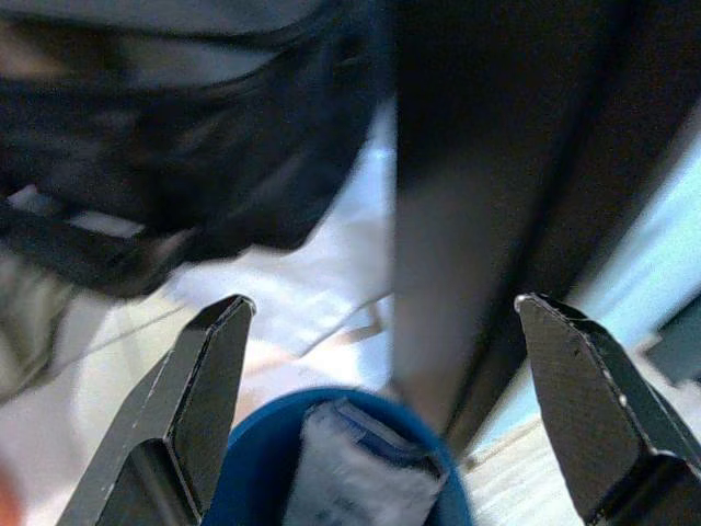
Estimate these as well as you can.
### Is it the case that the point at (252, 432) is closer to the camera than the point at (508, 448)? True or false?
True

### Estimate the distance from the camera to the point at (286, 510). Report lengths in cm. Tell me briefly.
Around 66.6 centimetres.

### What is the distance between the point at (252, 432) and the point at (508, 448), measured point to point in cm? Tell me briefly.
Estimated: 48.4 centimetres.

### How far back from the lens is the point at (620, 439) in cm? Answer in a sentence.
I'd estimate 7.1 centimetres.

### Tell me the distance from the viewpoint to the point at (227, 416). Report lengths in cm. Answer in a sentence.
I'd estimate 9.1 centimetres.

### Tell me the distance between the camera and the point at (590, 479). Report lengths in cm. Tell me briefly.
7.8 centimetres from the camera.

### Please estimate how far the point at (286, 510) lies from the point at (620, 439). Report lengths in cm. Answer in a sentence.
It's about 69.7 centimetres.

